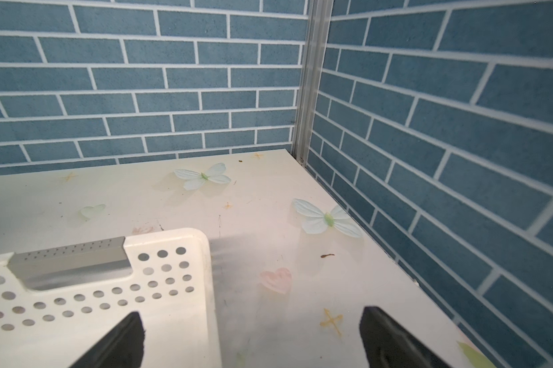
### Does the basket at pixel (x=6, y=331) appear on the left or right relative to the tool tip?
The basket at pixel (x=6, y=331)? left.

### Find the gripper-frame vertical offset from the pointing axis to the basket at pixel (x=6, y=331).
Shift 100 millimeters down.

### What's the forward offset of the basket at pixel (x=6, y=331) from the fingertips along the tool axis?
Roughly 58 millimeters.

